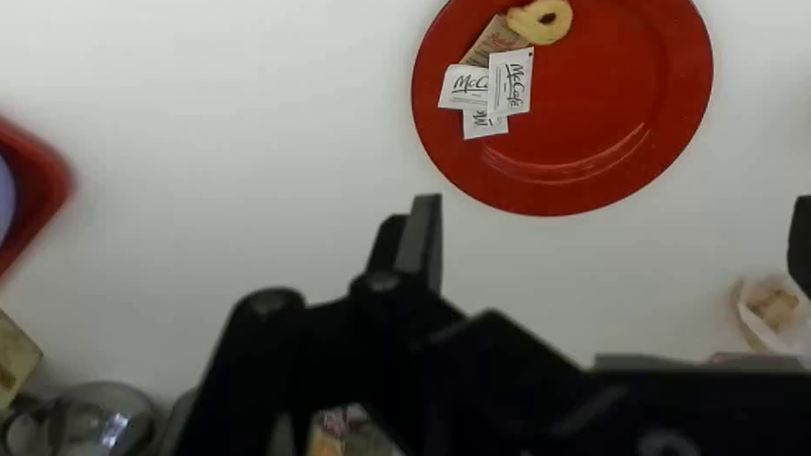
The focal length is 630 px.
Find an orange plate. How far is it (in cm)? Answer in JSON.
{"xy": [621, 79], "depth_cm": 56.9}
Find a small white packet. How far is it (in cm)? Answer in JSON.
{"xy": [510, 64], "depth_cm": 55.1}
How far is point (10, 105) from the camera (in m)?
0.56
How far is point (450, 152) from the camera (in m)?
0.59
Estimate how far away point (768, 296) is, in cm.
70.6
